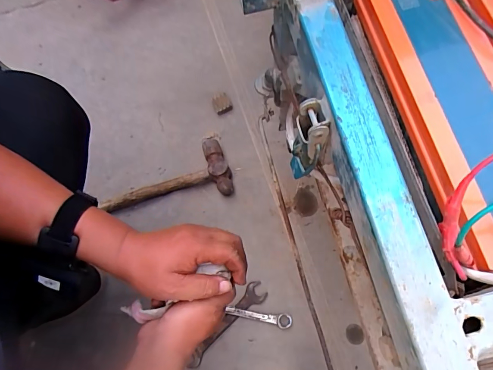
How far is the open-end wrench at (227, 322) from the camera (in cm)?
65.6
